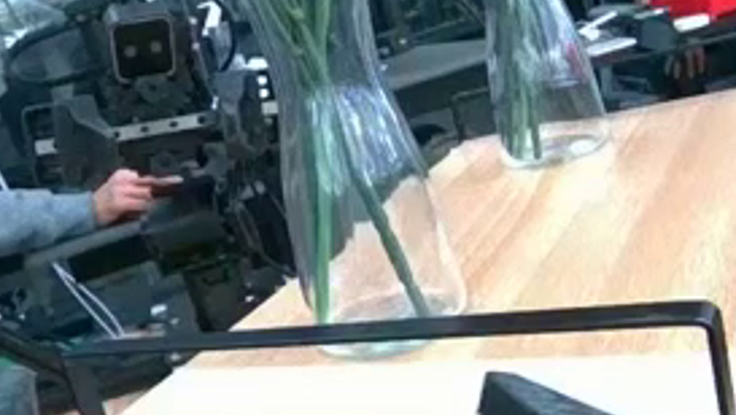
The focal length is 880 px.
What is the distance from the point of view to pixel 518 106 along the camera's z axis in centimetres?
52.3

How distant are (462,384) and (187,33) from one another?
16.93 inches

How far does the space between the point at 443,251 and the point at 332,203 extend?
48 mm

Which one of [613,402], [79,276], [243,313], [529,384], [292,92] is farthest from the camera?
[79,276]

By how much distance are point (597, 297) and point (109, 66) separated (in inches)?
17.02

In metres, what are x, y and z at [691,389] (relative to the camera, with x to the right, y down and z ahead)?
(0.078, 0.045, 0.233)

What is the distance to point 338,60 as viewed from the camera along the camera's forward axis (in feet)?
0.98

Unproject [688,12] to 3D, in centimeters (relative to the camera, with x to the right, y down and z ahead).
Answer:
(77.5, -48.3, 239.2)

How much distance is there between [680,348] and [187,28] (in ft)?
1.51

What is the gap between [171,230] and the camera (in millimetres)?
715

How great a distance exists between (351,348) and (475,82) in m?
0.99

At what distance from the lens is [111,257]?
1179 millimetres

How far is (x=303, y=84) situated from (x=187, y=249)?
0.45 metres

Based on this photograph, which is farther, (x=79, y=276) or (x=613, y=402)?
(x=79, y=276)

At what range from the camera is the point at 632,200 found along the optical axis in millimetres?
416

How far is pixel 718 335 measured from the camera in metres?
0.20

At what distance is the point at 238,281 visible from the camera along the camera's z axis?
29.58 inches

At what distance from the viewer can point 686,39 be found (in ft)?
7.38

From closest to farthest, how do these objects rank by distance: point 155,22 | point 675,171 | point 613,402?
point 613,402
point 675,171
point 155,22

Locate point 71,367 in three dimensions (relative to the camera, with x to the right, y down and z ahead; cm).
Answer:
(-10.3, 5.6, 28.9)

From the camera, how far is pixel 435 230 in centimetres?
32.9

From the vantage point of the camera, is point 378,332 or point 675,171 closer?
point 378,332
